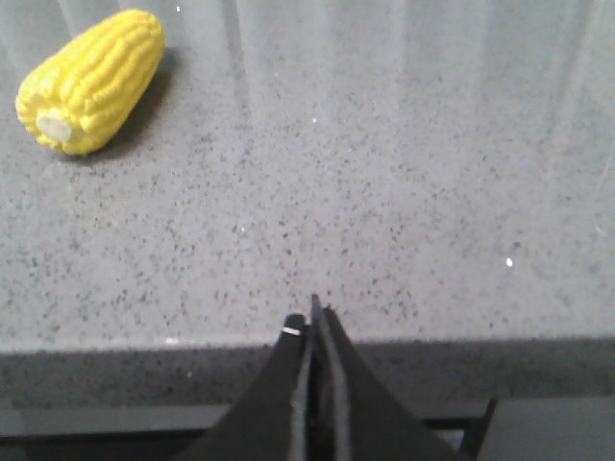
the corn how wide
Use mm. Return JSON.
Answer:
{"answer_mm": 56}
Range to the corn? Use mm. Return JSON.
Answer:
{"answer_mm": 243}
